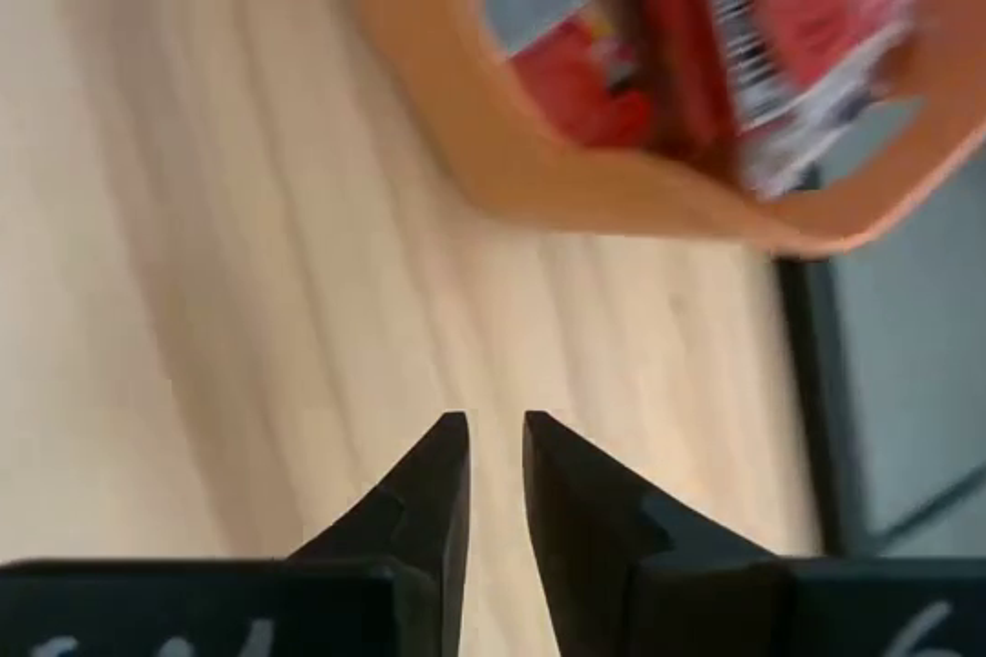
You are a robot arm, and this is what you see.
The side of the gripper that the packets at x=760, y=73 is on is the right.
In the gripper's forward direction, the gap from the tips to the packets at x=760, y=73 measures 0.088 m.
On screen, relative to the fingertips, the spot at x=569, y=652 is lower.
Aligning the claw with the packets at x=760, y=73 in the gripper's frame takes 0.080 m to the right and 0.066 m up.
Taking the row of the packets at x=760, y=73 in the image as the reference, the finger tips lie below it.
